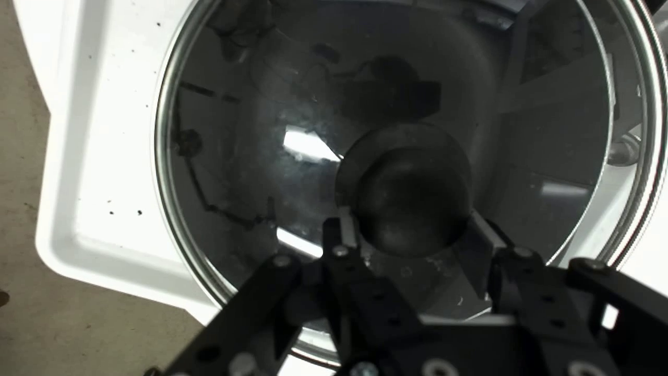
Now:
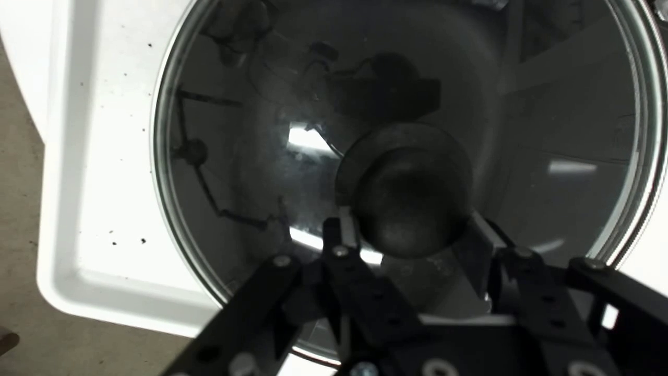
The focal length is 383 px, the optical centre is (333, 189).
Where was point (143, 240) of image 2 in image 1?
[139, 212]
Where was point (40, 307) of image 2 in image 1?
[32, 268]
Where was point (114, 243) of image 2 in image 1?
[111, 212]
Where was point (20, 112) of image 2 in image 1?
[22, 73]
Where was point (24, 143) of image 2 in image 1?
[25, 105]
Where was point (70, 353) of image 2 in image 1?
[59, 315]
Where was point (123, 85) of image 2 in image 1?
[130, 61]
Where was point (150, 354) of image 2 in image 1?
[137, 323]
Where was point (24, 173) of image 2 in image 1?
[23, 135]
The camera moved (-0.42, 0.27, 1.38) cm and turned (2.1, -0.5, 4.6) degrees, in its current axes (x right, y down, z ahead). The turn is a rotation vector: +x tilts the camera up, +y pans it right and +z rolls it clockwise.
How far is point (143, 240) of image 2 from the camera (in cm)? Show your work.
Same point in image 1: (139, 212)
Lens distortion: small
With the camera's turn undone = (139, 212) rotated by (-2.1, 0.5, -4.6) degrees = (146, 241)
Parallax in x = 146 - 143 = 3 px, too small to triangulate
Depth by eye ≈ 34.8 cm
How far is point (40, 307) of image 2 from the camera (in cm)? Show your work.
Same point in image 1: (32, 268)
Lens distortion: small
With the camera's turn undone = (32, 268) rotated by (-2.1, 0.5, -4.6) degrees = (42, 306)
Parallax in x = 42 - 40 = 2 px, too small to triangulate
Depth by eye ≈ 124.8 cm
